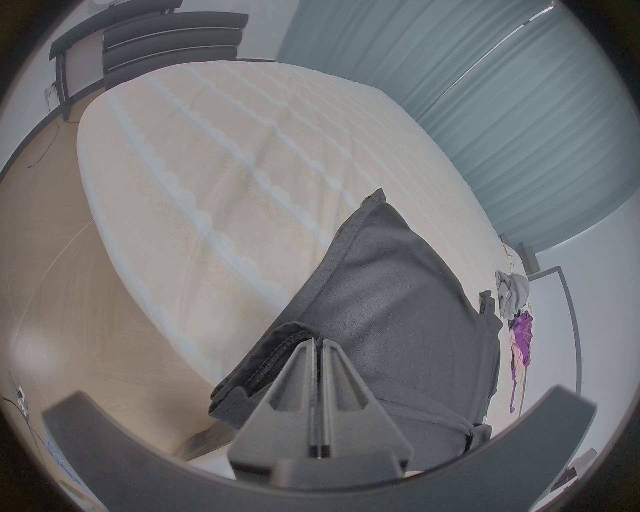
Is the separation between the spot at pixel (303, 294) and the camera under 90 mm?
no
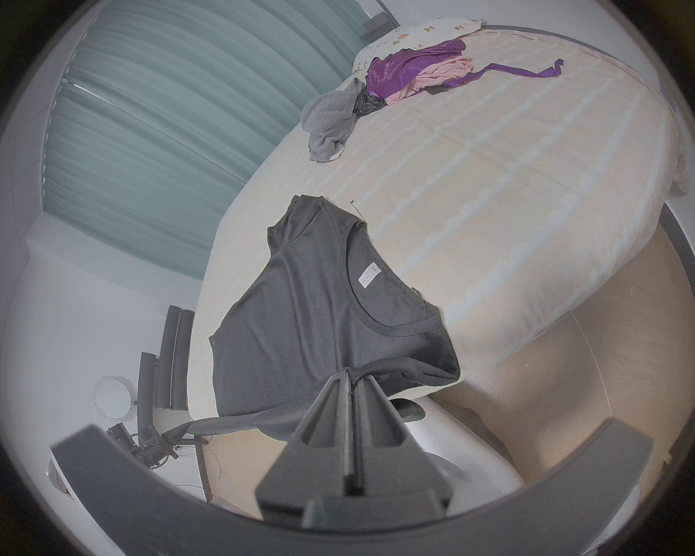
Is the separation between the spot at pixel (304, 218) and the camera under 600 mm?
yes
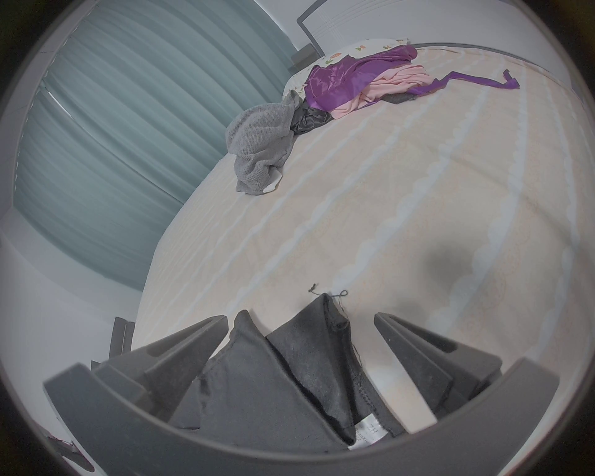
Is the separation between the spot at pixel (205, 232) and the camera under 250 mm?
no
